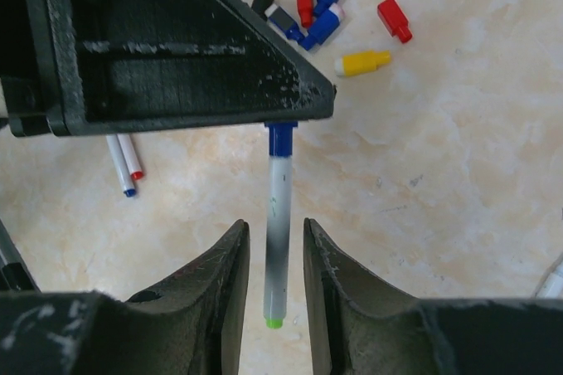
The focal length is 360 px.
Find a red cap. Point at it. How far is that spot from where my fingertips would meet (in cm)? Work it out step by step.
Where the fingertips would meet: at (276, 227), depth ≈ 14.9 cm
Red cap: at (392, 16), depth ≈ 26.0 cm
Ahead = object depth − fingertip depth = 26.0 − 14.9 = 11.1 cm
Right of the fingertips ≈ 8.2 cm
Down from the fingertips ≈ -13.9 cm
Straight-line distance = √(ahead² + right² + down²) = √(11.1² + 8.2² + (-13.9)²) = 19.6 cm
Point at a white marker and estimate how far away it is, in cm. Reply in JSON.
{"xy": [550, 289], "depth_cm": 22.1}
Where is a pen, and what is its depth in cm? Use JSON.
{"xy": [279, 129], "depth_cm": 12.9}
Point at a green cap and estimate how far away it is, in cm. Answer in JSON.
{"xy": [274, 324], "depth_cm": 14.6}
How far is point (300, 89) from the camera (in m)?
0.119
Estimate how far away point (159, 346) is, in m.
0.050
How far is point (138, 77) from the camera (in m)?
0.107
